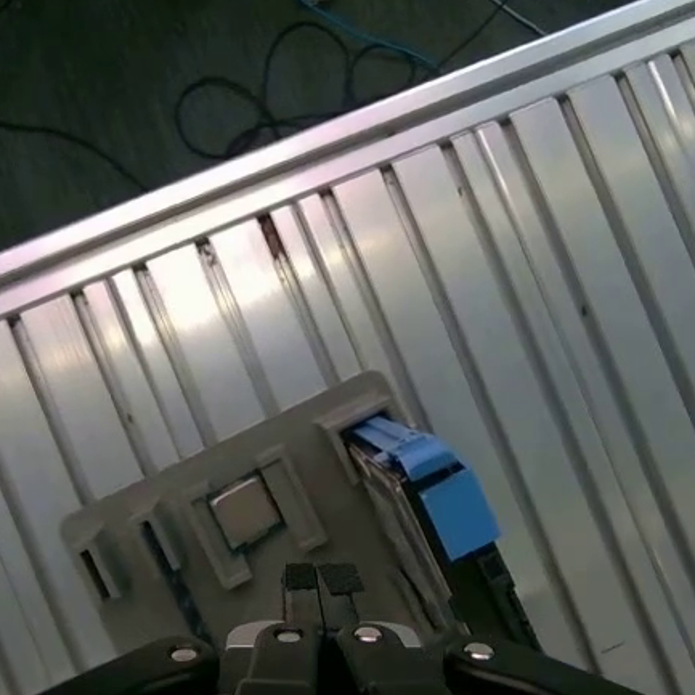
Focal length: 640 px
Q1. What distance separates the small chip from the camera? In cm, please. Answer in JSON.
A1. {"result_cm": 35.8}

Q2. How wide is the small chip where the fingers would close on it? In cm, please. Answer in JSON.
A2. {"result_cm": 3.1}

